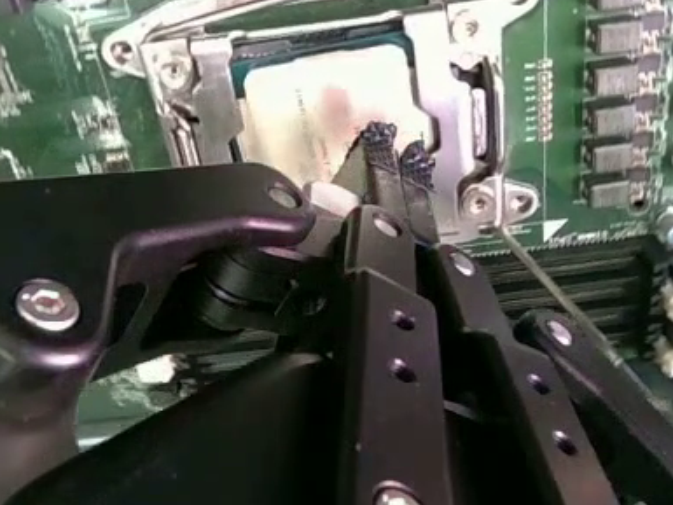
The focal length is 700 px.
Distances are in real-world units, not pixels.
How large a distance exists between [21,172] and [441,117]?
11.0 cm

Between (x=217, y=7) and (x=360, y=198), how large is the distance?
0.057 meters

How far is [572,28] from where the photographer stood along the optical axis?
16.2cm

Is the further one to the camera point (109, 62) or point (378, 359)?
point (109, 62)

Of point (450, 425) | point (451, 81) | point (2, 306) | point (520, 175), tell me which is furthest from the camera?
point (520, 175)

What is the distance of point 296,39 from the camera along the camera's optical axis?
0.520 ft

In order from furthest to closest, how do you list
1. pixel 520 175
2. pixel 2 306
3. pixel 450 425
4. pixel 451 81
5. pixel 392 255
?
pixel 520 175 > pixel 451 81 > pixel 392 255 > pixel 450 425 > pixel 2 306

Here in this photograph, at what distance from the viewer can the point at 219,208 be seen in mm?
101

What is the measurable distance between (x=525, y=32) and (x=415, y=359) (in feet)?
0.347

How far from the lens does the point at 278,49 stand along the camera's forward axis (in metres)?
0.159

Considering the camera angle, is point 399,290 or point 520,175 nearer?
point 399,290

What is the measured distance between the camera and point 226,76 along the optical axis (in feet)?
0.527

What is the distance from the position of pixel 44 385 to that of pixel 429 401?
4.1 centimetres

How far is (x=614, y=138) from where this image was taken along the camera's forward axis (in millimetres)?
174

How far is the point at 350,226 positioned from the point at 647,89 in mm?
97

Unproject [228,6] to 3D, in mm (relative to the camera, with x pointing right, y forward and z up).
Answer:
(-25, 156, 56)

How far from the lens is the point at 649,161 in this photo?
0.596ft

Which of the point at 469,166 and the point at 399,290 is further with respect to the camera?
the point at 469,166

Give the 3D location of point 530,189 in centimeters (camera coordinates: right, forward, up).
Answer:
(5.1, 18.4, 1.7)

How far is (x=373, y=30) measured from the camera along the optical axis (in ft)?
0.516

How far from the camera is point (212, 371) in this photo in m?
0.206

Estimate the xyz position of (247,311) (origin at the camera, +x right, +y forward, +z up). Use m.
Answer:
(-0.014, 0.110, -0.009)

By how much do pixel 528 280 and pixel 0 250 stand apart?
15.6 centimetres
